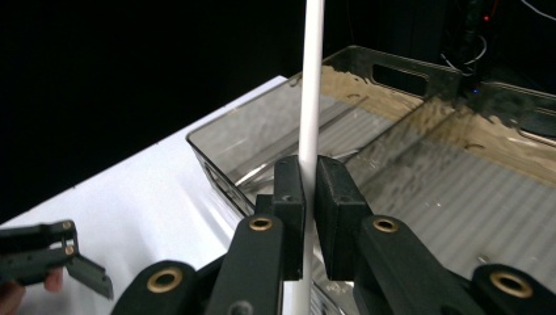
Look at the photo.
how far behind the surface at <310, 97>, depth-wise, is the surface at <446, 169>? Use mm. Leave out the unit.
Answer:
197
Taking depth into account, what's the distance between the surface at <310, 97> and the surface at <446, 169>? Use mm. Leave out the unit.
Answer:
259
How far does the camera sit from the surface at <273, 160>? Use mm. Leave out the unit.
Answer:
357
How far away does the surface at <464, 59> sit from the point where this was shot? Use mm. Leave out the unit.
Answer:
1322
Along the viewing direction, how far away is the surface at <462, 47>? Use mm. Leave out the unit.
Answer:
1353
